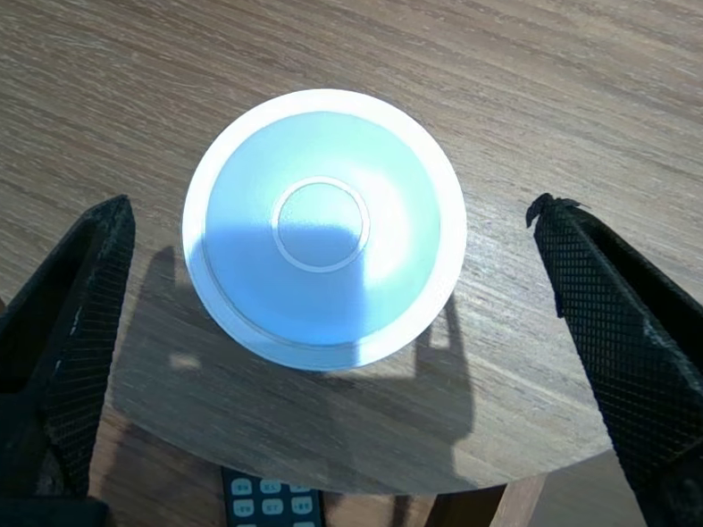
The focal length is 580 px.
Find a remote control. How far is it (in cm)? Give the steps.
Location: (273, 510)
Edge pixels: (225, 507), (322, 507)
Apparent span = 322 − 225 = 97 px
Actual span ≈ 5.1 cm
Distance = focal length × actual span ÷ apparent span = 580 × 5.1 ÷ 97 = 30.5 cm
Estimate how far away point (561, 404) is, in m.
0.196
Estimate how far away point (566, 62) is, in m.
0.207
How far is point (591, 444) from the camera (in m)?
0.193
